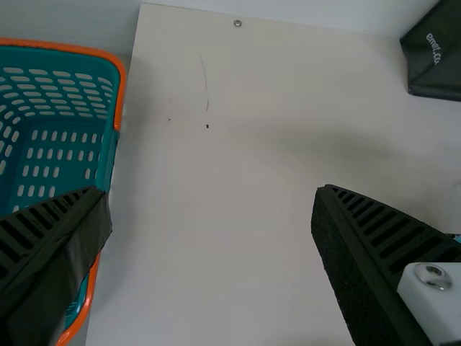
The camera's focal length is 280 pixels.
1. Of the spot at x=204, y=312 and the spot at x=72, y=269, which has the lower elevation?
The spot at x=204, y=312.
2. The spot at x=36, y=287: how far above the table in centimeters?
31.5 centimetres.
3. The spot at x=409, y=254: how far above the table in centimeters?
32.3 centimetres.
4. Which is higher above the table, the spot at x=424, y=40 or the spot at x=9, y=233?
The spot at x=9, y=233.
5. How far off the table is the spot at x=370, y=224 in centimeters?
31.2 centimetres.
